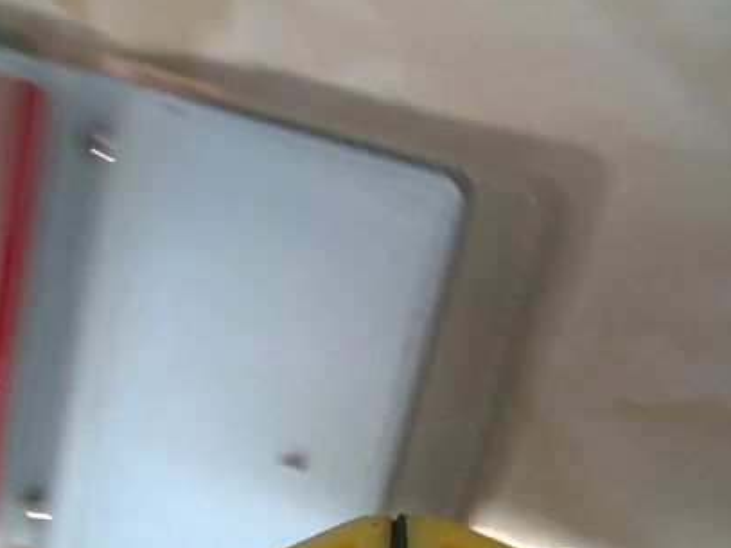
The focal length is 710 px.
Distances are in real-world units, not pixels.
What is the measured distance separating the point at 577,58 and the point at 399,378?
0.055 meters

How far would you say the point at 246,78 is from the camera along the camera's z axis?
120 mm

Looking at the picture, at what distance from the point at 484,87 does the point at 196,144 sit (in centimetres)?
4.7

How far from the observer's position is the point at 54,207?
126 mm

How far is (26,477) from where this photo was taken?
0.448 ft

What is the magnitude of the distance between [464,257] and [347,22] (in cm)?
4.2

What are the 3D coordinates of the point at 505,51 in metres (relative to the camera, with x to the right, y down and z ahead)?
(0.021, -0.033, 0.105)

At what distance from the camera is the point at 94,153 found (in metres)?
0.122

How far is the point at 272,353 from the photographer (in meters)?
0.116

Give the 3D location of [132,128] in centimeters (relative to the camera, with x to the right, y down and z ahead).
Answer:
(-3.9, -2.4, 12.0)

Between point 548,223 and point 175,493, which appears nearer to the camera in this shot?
point 548,223

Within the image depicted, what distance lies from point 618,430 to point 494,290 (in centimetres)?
2.8

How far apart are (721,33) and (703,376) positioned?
49 mm

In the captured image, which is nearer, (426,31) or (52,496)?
(426,31)

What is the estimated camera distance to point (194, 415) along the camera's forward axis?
0.122 metres

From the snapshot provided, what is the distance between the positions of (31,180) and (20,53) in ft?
0.084

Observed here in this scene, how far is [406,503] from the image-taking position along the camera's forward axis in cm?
11.7

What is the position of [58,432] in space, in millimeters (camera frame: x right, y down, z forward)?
(-57, 29, 132)

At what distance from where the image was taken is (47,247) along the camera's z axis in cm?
12.7

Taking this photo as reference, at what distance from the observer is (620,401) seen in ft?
0.344

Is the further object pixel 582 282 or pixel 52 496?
pixel 52 496
